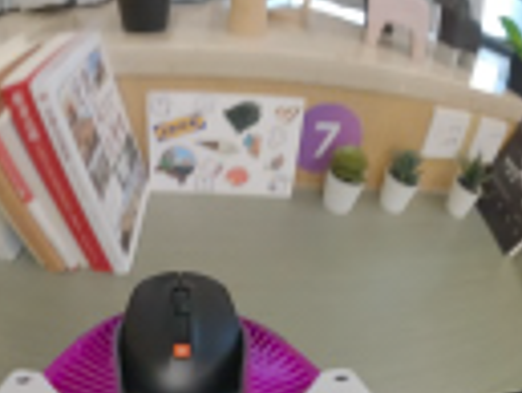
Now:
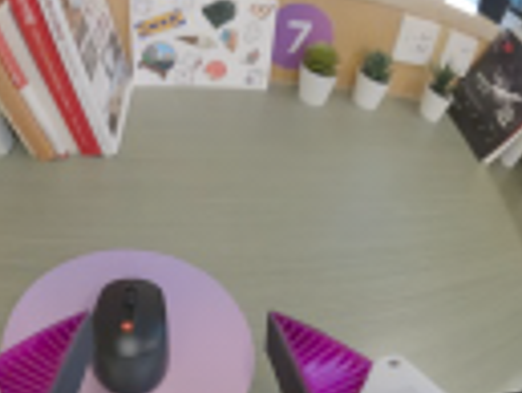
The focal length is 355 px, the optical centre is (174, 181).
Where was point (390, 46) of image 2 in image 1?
[420, 143]
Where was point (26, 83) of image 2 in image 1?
[32, 198]
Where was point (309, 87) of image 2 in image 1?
[335, 194]
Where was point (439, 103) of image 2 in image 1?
[467, 197]
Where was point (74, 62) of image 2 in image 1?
[83, 183]
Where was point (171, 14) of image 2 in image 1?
[191, 117]
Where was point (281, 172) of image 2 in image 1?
[301, 295]
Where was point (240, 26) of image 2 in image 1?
[264, 130]
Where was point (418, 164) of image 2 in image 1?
[443, 271]
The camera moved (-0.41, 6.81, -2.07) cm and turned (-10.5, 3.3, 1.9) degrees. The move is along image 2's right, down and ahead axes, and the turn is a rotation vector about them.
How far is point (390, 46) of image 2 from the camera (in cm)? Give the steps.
Same point in image 1: (420, 143)
Lens distortion: too large to triangulate
Depth ~ 48.6 cm
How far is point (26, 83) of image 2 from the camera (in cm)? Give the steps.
Same point in image 1: (32, 198)
Lens distortion: too large to triangulate
Depth ~ 35.9 cm
